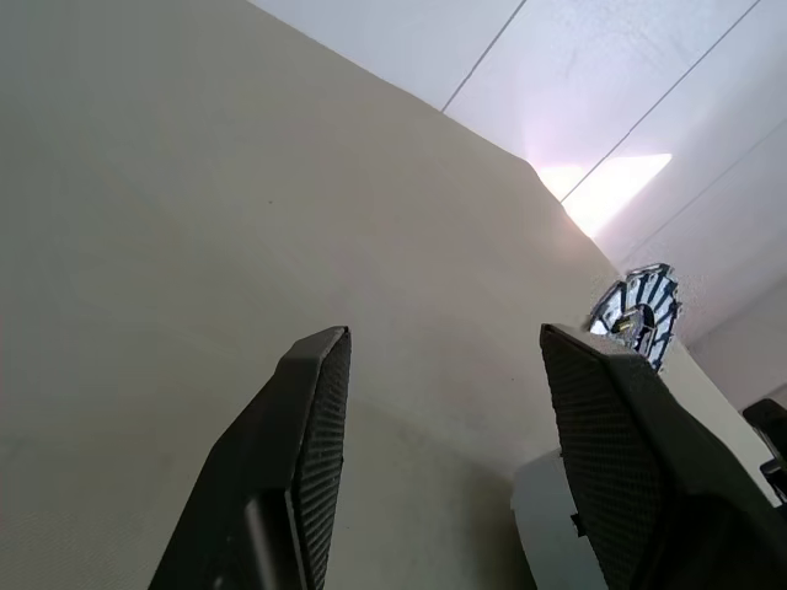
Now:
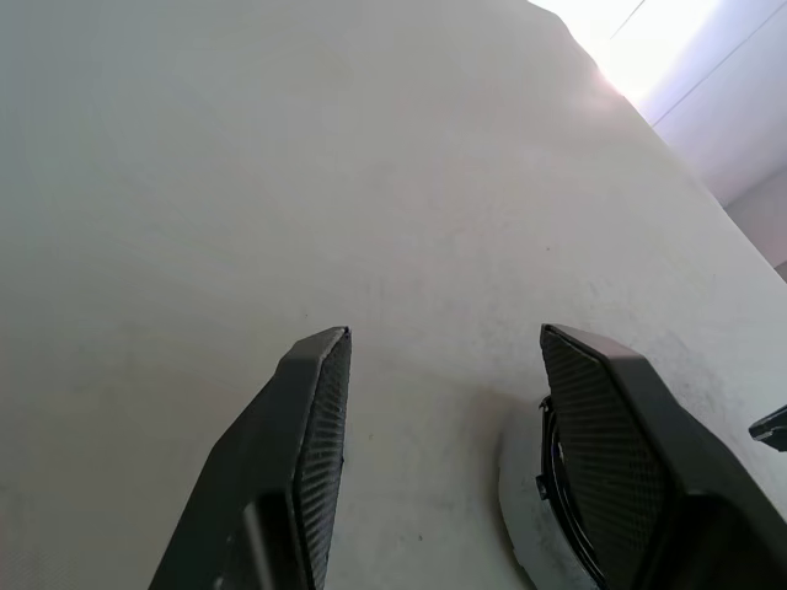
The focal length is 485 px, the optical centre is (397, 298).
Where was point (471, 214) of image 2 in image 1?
[445, 362]
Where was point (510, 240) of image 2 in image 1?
[480, 389]
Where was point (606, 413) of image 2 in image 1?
on the gripper
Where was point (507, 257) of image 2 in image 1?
[476, 406]
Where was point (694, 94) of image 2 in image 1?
[651, 241]
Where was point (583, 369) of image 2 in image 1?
on the gripper
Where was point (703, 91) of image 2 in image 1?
[659, 240]
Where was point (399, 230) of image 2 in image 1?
[376, 378]
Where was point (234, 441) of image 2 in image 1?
on the gripper
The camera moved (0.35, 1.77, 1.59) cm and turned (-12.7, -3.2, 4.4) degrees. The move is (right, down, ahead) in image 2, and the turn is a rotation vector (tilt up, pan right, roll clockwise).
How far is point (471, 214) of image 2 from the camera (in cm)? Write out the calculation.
Same point in image 1: (445, 362)
Lens distortion: small
Without the rotation = (445, 362) rotated by (12.7, 3.2, -4.4) degrees = (473, 249)
Parallax in y = 249 - 214 = 35 px
Pixels from centre = 249 - 298 = -49 px
Depth = (focal length * move down - pixels from centre * move ahead) / parallax = (485 * 1.77 - (-49) * 1.59) / 35 = (858.45 - (-77.91)) / 35 = 936.36 / 35 = 26.8 cm
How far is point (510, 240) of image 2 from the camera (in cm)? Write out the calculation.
Same point in image 1: (480, 389)
Lens distortion: small
Without the rotation = (480, 389) rotated by (12.7, 3.2, -4.4) degrees = (509, 273)
Parallax in y = 273 - 240 = 33 px
Pixels from centre = 273 - 298 = -25 px
Depth = (focal length * move down - pixels from centre * move ahead) / parallax = (485 * 1.77 - (-25) * 1.59) / 33 = (858.45 - (-39.75)) / 33 = 898.2 / 33 = 27.2 cm
